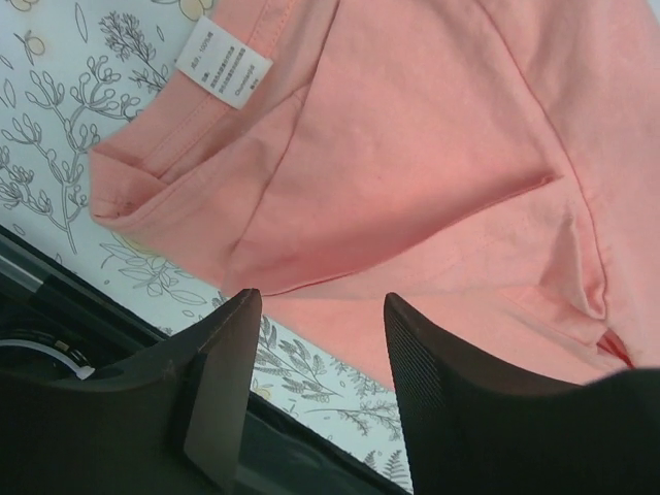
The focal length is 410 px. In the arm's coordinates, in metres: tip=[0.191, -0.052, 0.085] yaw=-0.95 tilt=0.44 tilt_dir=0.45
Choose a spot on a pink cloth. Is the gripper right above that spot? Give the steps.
Pink cloth: at (452, 155)
Spot straight below the gripper: (308, 225)
Gap right in the picture ≈ 0.072 m
Gap up in the picture ≈ 0.037 m
Picture right, in the arm's axes = (cos(yaw), sin(yaw)) = (cos(-0.95), sin(-0.95)) = (0.582, -0.813)
Picture up, in the arm's axes = (-sin(yaw), cos(yaw)) = (0.813, 0.582)
Move = gap right · picture right + gap up · picture up = 0.072 · (0.582, -0.813) + 0.037 · (0.813, 0.582) = (0.072, -0.037) m
Goal = tip + move = (0.191, -0.052) + (0.072, -0.037) = (0.263, -0.089) m
Length of the move = √(0.072² + (-0.037)²) = 0.081 m
Lined up (within 0.02 m)? 0.081 ≥ 0.02, so no
